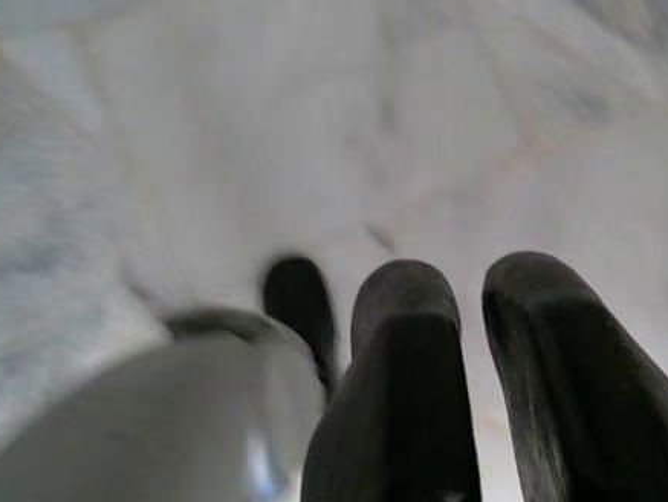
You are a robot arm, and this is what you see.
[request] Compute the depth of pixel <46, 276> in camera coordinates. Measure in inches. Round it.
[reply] Estimated at 26 in.
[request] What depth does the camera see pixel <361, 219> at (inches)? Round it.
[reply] About 25 in from the camera.
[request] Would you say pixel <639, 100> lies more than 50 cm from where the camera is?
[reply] yep
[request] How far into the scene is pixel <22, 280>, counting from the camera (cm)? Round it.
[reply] The camera is 67 cm from pixel <22, 280>.
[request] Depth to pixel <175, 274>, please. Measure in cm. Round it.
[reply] About 65 cm from the camera.
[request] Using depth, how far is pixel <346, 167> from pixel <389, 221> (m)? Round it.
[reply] approx 0.07 m
